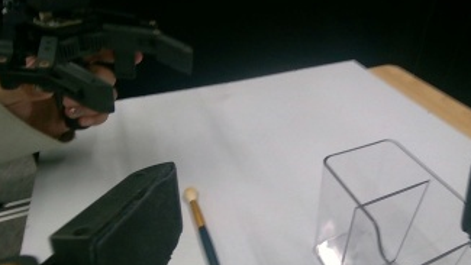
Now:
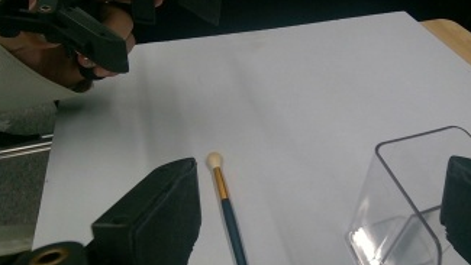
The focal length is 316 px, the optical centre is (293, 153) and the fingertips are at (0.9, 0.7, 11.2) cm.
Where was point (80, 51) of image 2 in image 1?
[72, 97]
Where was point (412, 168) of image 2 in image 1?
[359, 179]
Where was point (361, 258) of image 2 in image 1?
out of view
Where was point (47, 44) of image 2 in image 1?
[41, 95]
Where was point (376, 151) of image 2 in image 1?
[324, 163]
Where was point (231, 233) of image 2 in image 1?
[208, 255]
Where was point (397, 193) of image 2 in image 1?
[344, 194]
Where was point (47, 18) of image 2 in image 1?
[45, 71]
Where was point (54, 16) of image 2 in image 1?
[51, 70]
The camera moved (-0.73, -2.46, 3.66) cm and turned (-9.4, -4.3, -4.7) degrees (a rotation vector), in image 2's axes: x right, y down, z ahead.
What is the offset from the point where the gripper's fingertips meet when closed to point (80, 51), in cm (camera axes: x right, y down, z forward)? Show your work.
In image 1: (72, 97)
Lens distortion: small
Corrected for the turn = (72, 97) rotated by (9.4, 4.3, 4.7) degrees = (104, 28)
Parallax in x = 104 − 80 = 24 px
Pixels from centre = 104 − 293 = -189 px
Depth = (focal length × move right − pixels from centre × move ahead) ÷ parallax = (316 × (-0.73) − (-189) × 3.66) ÷ 24 = (-230.68 − (-691.74)) ÷ 24 = 461.06 ÷ 24 = 19.2 cm
Right of the camera ≈ -13.1 cm
Down from the camera ≈ -6.3 cm
From the fingertips = (right, down, depth) − fingertips = (-13.1, -6.3, 19.2) − (0.9, 0.7, 11.2) = (-14.0, -7.0, 8.0) cm
Is that point where the fingertips would close? no
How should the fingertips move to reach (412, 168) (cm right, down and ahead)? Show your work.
In image 1: (359, 179)
Lens distortion: small
Corrected for the turn = (359, 179) rotated by (9.4, 4.3, 4.7) degrees = (384, 133)
Parallax in y = 133 − 168 = -35 px
Pixels from centre = 133 − 153 = -20 px
Depth = (focal length × move down − pixels from centre × move ahead) ÷ parallax = (316 × (-2.46) − (-20) × 3.66) ÷ (-35) = (-777.36 − (-73.2)) ÷ (-35) = -704.16 ÷ (-35) = 20.1 cm
Right of the camera = (x − centre x) × depth ÷ focal length = (412 − 293) × 20.1 ÷ 316 = 7.6 cm
Down from the camera = (y − centre y) × depth ÷ focal length = (168 − 153) × 20.1 ÷ 316 = 1.0 cm
From the fingertips = (right, down, depth) − fingertips = (7.6, 1.0, 20.1) − (0.9, 0.7, 11.2) = (6.7, 0.3, 8.9) cm
Is that point where the fingertips would close? no
